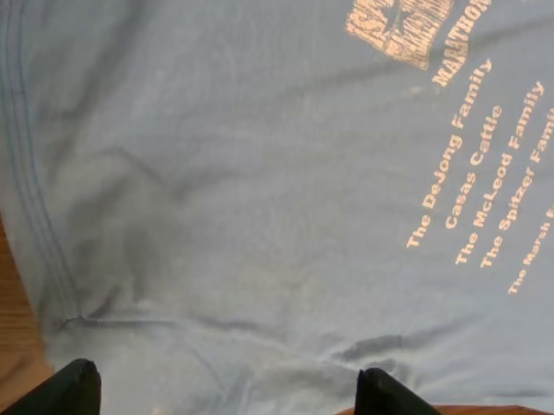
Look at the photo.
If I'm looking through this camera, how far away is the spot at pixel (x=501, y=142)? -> approx. 11.0 in
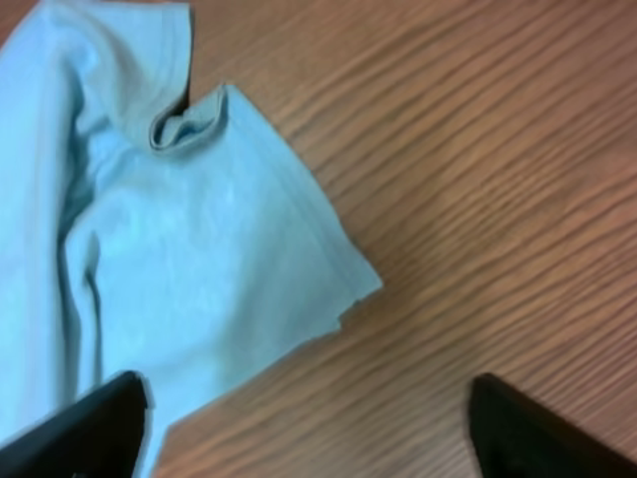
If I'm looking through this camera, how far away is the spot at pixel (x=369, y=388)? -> approx. 9.3 in
